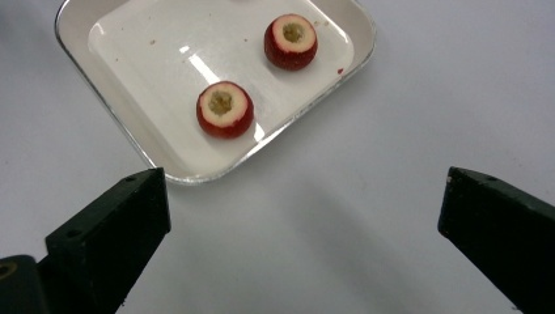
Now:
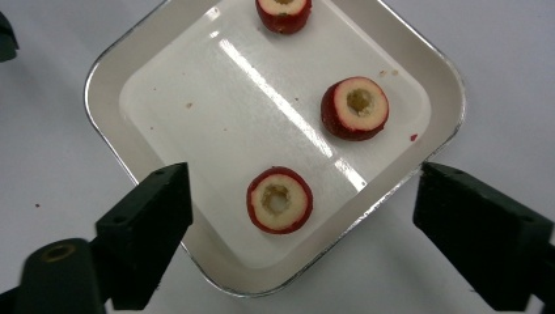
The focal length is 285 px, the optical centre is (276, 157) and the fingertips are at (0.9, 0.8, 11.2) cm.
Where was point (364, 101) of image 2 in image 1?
[298, 34]
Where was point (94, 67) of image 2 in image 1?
[65, 2]
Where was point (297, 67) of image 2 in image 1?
[247, 17]
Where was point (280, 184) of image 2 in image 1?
[225, 91]
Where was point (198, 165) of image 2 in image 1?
[157, 89]
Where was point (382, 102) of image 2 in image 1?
[311, 33]
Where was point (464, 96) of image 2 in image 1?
[374, 32]
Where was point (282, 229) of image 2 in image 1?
[224, 127]
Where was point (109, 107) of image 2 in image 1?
[79, 40]
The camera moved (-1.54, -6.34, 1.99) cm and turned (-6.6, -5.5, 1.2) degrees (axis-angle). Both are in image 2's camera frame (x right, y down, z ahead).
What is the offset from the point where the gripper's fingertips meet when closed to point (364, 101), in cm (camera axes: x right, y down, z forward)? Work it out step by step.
Same point in image 1: (298, 34)
Lens distortion: small
With the camera's turn undone = (298, 34) rotated by (6.6, 5.5, -1.2) degrees = (325, -10)
Disparity in y = -10 - 101 = -111 px
Pixels from centre = -10 - 157 = -167 px
Depth = (focal length * move down - pixels from centre * move ahead) / disparity = (285 * (-6.34) - (-167) * 1.99) / (-111) = (-1806.9 - (-332.33)) / (-111) = -1474.57 / (-111) = 13.3 cm
Right of the camera = (x - centre x) * depth / focal length = (364 - 276) * 13.3 / 285 = 4.1 cm
Down from the camera = (y - centre y) * depth / focal length = (101 - 157) * 13.3 / 285 = -2.6 cm
Offset = (right, down, depth) - fingertips = (4.1, -2.6, 13.3) - (0.9, 0.8, 11.2) = (3.2, -3.4, 2.1) cm
Between the fingers? no
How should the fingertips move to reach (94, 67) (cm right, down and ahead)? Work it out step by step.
Same point in image 1: (65, 2)
Lens distortion: small
With the camera's turn undone = (65, 2) rotated by (6.6, 5.5, -1.2) degrees = (89, -27)
Disparity in y = -27 - 67 = -94 px
Pixels from centre = -27 - 157 = -184 px
Depth = (focal length * move down - pixels from centre * move ahead) / disparity = (285 * (-6.34) - (-184) * 1.99) / (-94) = (-1806.9 - (-366.16)) / (-94) = -1440.74 / (-94) = 15.3 cm
Right of the camera = (x - centre x) * depth / focal length = (94 - 276) * 15.3 / 285 = -9.8 cm
Down from the camera = (y - centre y) * depth / focal length = (67 - 157) * 15.3 / 285 = -4.8 cm
Offset = (right, down, depth) - fingertips = (-9.8, -4.8, 15.3) - (0.9, 0.8, 11.2) = (-10.7, -5.6, 4.1) cm
Between the fingers? no
